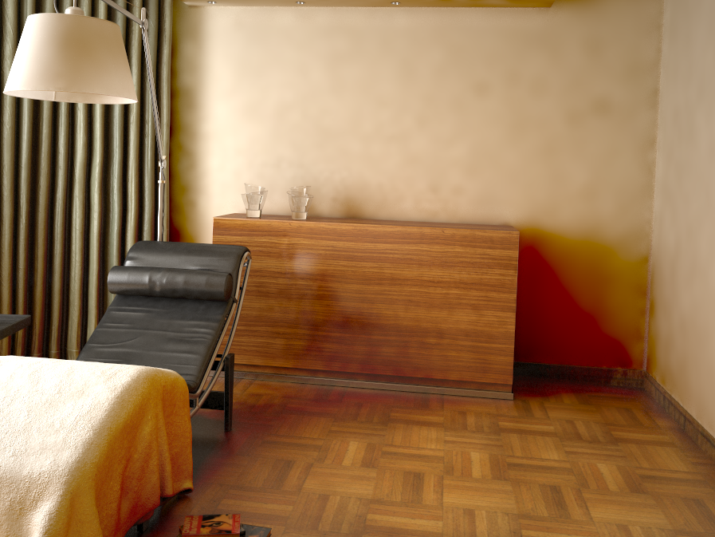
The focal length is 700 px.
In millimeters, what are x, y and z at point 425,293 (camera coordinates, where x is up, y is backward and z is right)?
(-130, -3819, 363)

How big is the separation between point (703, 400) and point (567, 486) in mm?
899

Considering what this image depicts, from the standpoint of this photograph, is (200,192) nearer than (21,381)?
No

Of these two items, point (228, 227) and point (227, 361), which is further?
point (228, 227)

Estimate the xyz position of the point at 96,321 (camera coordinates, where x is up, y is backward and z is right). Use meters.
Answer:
(-0.30, -4.02, -1.48)

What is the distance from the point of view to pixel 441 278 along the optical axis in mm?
3797

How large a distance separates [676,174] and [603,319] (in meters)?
0.96

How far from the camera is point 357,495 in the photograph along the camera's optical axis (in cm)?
268

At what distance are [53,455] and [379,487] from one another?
124 cm

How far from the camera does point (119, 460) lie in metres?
2.13

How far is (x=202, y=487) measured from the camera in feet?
8.83

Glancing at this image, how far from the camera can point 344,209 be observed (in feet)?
14.0

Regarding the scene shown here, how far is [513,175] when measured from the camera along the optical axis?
4106 millimetres

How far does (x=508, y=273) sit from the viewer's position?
3.75m

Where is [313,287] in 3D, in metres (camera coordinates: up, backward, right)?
(-0.10, -3.89, -0.24)

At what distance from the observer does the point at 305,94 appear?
419cm

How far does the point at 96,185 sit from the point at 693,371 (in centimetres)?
323

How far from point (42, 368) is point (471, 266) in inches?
86.8

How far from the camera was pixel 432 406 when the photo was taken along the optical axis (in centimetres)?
369

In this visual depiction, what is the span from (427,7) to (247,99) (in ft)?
4.00

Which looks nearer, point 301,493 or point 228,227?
point 301,493

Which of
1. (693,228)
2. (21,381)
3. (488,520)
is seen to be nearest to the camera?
(21,381)

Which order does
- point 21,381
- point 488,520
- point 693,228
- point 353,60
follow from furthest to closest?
point 353,60
point 693,228
point 488,520
point 21,381
